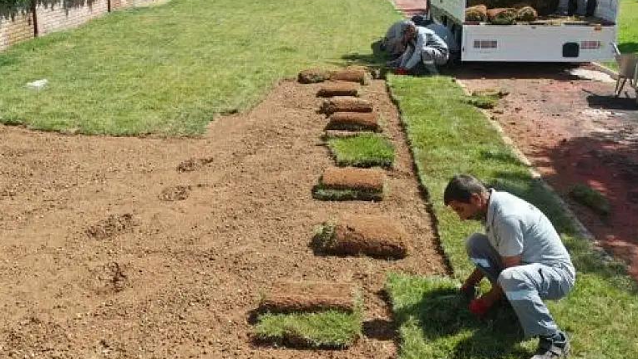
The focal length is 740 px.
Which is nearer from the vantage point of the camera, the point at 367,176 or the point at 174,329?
the point at 174,329

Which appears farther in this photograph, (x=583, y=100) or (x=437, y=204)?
(x=583, y=100)

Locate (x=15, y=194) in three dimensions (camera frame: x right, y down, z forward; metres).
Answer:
(-2.63, 0.13, 6.43)

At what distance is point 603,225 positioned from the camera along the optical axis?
596 centimetres

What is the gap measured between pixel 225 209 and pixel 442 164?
7.61 feet

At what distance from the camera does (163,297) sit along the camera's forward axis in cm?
469

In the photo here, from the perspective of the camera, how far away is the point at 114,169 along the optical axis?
23.3ft

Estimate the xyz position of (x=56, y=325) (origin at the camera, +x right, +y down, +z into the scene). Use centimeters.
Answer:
(-154, 85, 436)

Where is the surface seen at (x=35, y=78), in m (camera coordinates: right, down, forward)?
(-4.26, -1.53, 11.09)

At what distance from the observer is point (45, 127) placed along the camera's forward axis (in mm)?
8413

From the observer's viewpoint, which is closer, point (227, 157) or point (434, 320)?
point (434, 320)

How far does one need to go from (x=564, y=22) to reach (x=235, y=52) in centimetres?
604

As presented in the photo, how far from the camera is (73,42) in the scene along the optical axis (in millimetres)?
14821

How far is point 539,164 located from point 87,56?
28.9 feet

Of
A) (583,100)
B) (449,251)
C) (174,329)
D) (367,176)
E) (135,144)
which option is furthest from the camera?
(583,100)

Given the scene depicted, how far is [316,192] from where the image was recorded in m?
6.45

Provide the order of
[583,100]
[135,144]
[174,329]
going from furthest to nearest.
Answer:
[583,100]
[135,144]
[174,329]

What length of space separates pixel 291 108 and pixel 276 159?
227cm

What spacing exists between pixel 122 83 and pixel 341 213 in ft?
19.8

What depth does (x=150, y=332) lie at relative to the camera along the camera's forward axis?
4.30m

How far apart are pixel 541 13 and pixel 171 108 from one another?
7.59m

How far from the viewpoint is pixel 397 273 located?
5035 millimetres

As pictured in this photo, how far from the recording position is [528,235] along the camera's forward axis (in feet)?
13.3
